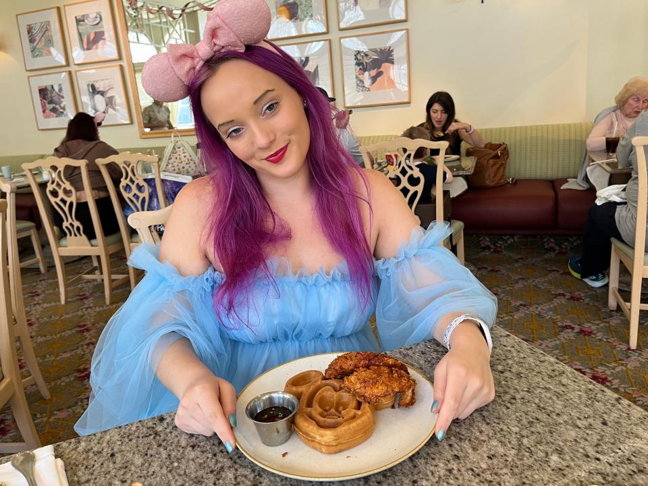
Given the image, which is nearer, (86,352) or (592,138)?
(86,352)

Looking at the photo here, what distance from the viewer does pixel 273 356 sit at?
3.82 ft

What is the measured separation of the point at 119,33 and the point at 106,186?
2684 mm

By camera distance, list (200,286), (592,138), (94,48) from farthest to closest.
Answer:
(94,48)
(592,138)
(200,286)

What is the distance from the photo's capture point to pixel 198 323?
3.64 ft

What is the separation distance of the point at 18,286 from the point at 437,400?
1.98 m

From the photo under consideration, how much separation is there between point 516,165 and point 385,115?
1.43m

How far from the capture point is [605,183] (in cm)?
373

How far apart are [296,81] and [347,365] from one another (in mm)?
683

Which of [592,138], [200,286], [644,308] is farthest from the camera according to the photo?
[592,138]

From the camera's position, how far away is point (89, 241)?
380cm

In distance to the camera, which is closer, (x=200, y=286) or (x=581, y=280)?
(x=200, y=286)

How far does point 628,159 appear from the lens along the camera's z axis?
310 cm

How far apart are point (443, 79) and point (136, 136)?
370 cm

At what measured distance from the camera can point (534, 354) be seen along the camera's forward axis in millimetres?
869

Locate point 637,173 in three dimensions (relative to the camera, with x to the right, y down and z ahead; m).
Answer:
(1.67, -0.37, 2.57)

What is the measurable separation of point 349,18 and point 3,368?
4.43m

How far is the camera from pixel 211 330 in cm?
113

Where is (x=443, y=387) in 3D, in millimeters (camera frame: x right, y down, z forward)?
(182, 220, 733)

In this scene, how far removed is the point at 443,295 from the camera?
41.0 inches

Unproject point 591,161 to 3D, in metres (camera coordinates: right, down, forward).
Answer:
(2.27, -0.69, 4.10)

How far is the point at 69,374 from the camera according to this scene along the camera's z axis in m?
2.72

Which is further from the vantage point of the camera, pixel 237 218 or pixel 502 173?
pixel 502 173
